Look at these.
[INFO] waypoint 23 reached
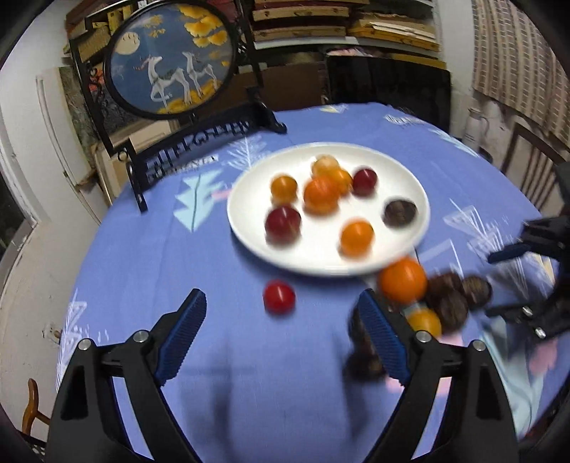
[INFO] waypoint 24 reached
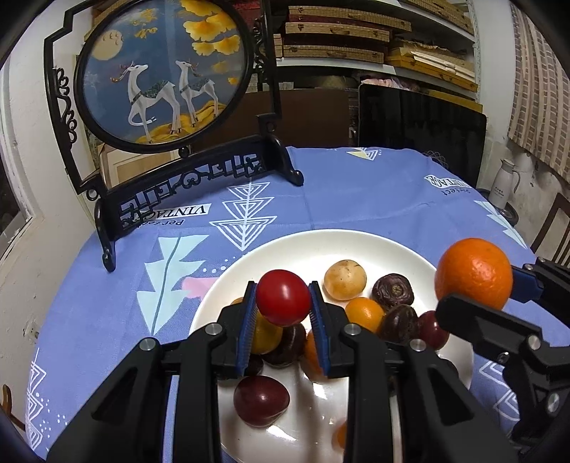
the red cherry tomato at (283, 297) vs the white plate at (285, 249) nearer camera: the red cherry tomato
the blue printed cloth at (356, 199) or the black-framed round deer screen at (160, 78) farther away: the blue printed cloth
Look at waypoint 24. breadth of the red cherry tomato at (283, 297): 27 millimeters
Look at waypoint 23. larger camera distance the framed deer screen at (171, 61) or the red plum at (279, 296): the framed deer screen
